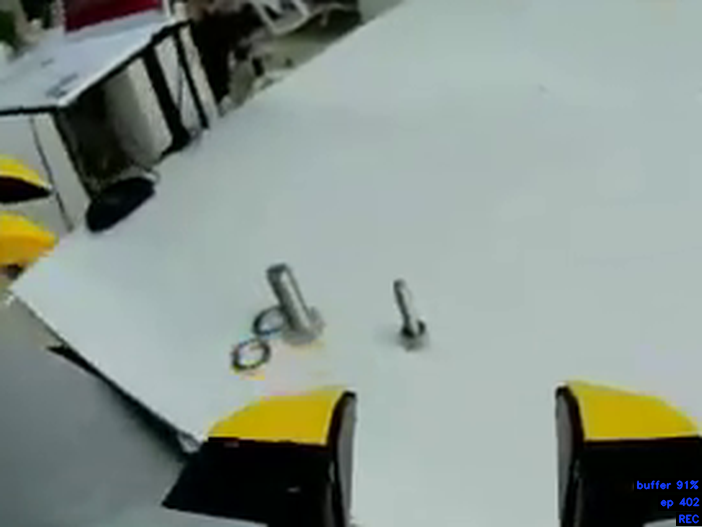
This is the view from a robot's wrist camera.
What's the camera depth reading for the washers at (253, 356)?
About 44.2 cm.
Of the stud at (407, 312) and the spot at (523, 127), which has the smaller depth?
The stud at (407, 312).
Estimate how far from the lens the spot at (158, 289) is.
About 54.8 cm.
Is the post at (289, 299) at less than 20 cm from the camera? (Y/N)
N.
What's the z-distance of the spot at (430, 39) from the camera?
About 95.2 cm.
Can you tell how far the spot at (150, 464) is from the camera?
About 38.2 cm.
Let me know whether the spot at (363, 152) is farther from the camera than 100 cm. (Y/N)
N.
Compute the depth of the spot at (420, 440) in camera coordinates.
About 34.4 cm.
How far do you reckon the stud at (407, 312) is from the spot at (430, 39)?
About 72.9 cm.
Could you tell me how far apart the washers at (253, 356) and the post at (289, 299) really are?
About 6.5 cm.
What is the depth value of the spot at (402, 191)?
About 57.2 cm.
